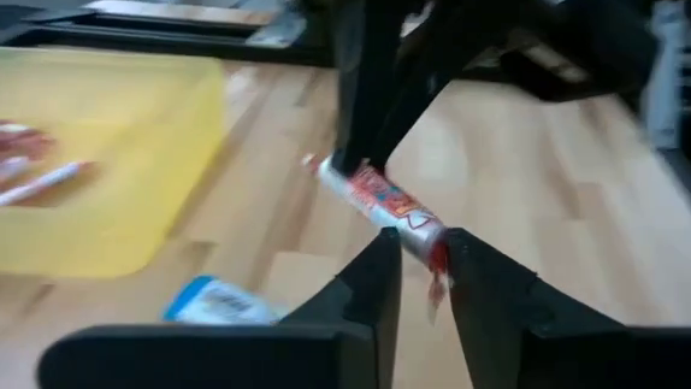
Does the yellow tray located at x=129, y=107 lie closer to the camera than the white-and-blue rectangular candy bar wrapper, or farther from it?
farther
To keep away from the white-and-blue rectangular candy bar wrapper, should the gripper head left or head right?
right
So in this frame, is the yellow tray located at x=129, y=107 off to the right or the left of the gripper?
left
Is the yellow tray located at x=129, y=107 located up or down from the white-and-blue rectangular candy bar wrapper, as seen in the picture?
up
